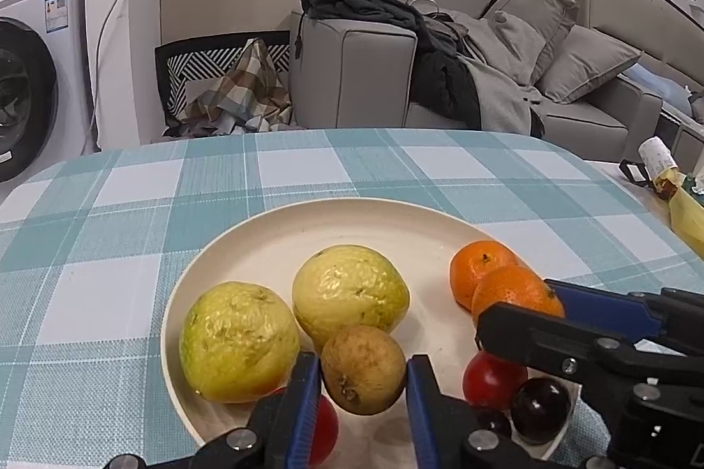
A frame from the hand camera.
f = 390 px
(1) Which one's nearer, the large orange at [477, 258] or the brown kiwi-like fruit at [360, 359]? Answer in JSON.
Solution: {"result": "brown kiwi-like fruit"}
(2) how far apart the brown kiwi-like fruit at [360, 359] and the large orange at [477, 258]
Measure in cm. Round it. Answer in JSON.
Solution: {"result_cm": 11}
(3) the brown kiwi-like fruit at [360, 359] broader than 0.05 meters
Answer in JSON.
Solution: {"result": false}
